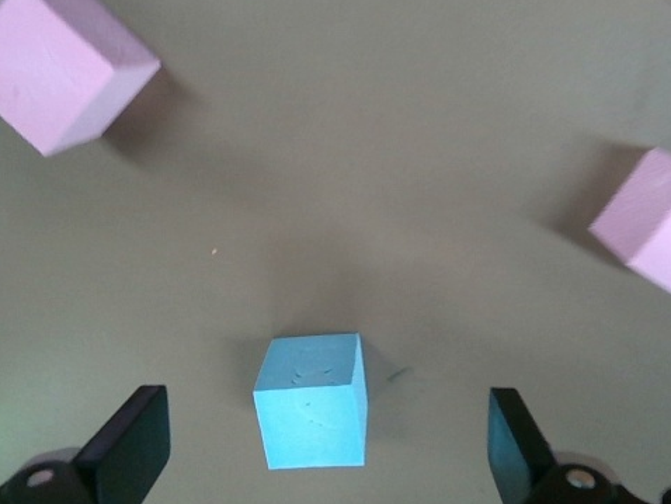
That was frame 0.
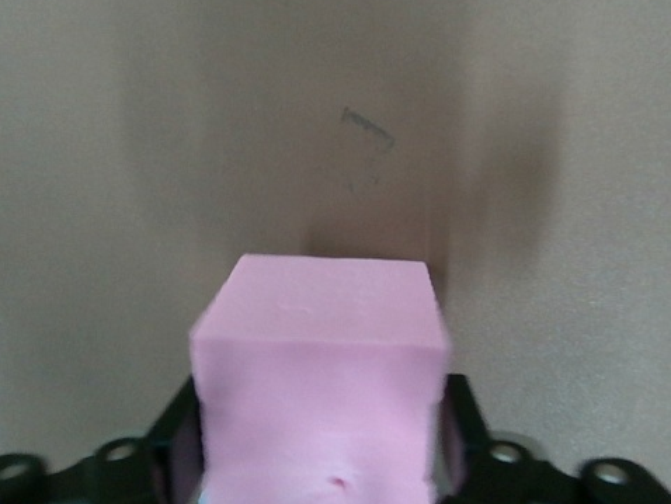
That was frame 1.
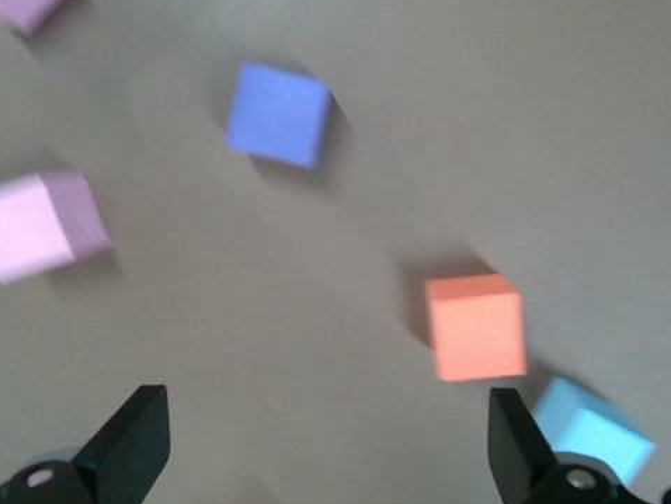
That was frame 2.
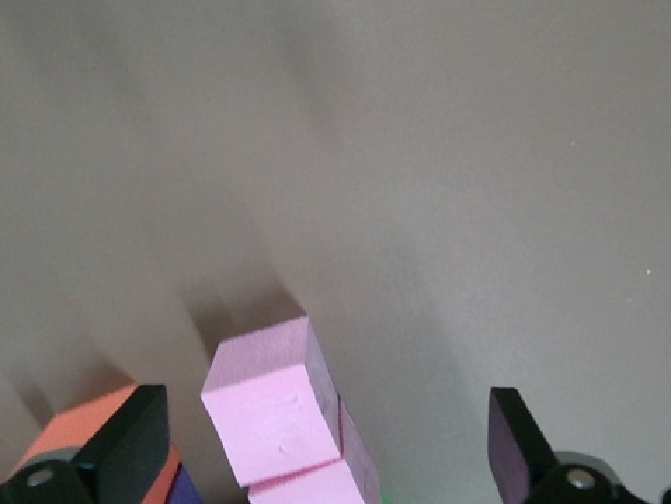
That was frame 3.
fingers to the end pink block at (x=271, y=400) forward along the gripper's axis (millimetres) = 120
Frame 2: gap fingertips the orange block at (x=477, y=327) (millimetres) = 250
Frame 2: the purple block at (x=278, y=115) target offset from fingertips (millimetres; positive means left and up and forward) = 49, 110, 227
